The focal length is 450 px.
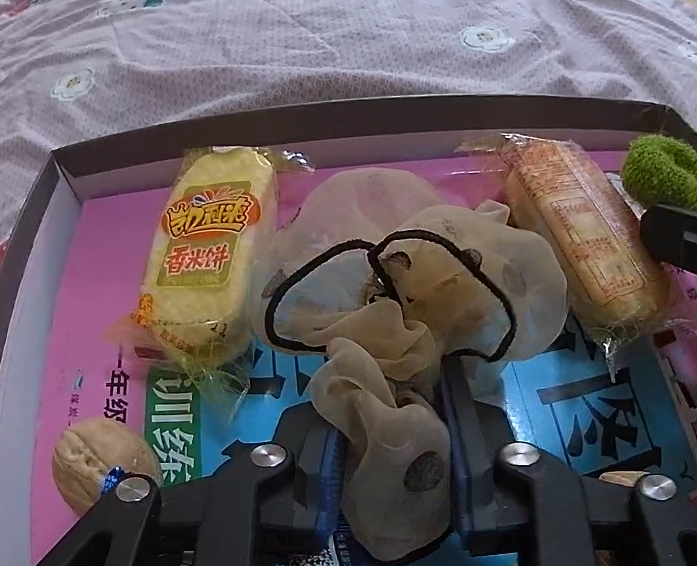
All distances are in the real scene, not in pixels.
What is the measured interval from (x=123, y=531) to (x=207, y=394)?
8.0cm

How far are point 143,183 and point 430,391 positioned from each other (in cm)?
15.3

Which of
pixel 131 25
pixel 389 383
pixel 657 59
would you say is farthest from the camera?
pixel 131 25

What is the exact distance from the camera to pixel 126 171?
178 mm

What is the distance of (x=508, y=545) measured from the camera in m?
0.064

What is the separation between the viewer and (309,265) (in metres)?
0.109

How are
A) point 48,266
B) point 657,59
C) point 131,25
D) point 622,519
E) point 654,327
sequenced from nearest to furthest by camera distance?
point 622,519
point 654,327
point 48,266
point 657,59
point 131,25

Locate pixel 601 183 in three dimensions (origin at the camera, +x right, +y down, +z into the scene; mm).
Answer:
(93, -36, 145)

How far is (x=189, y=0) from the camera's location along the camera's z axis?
0.996ft

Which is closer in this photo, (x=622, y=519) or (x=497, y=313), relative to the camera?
(x=622, y=519)

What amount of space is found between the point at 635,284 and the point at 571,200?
3.8cm

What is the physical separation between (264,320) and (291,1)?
0.277 metres

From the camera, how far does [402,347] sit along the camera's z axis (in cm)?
10.1

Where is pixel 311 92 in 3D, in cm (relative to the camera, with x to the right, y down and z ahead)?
(-2.0, -9.3, 20.9)

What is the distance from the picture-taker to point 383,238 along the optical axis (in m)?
0.110

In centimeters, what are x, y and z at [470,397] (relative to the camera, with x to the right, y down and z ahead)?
(2.6, 2.5, 9.4)

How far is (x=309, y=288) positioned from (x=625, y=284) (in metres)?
0.098

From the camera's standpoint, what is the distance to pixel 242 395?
137 mm

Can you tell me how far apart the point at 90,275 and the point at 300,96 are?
0.128 m

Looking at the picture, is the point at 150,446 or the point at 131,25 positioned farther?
the point at 131,25

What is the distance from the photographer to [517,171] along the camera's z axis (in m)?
0.153

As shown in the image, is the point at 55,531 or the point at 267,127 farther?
the point at 267,127

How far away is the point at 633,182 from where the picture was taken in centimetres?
13.6
